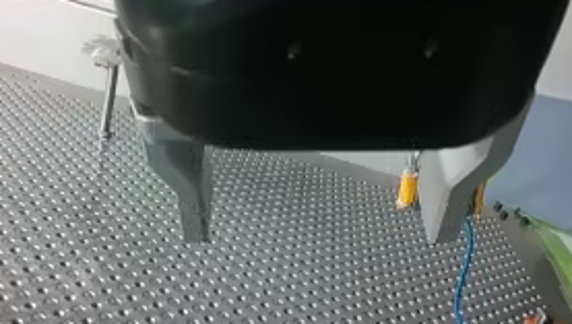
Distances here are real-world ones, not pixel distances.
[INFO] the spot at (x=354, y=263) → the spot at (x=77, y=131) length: 36.2 centimetres
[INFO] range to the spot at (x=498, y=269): 70.1 centimetres
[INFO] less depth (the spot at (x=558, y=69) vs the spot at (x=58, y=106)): the spot at (x=58, y=106)
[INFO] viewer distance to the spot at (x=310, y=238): 64.4 centimetres
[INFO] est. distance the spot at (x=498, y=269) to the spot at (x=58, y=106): 56.8 centimetres
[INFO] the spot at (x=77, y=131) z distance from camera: 73.8 centimetres
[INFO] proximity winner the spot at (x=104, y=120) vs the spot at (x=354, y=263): the spot at (x=354, y=263)
